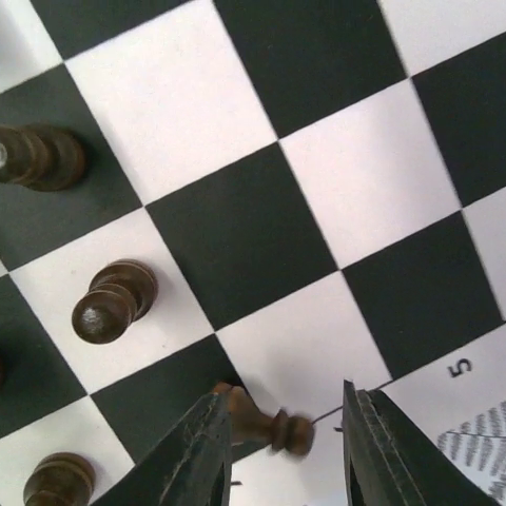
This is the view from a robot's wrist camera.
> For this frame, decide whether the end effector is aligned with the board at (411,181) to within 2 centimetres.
nope
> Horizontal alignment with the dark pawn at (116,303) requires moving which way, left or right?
left
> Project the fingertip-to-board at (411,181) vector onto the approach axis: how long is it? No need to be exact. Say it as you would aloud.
five centimetres
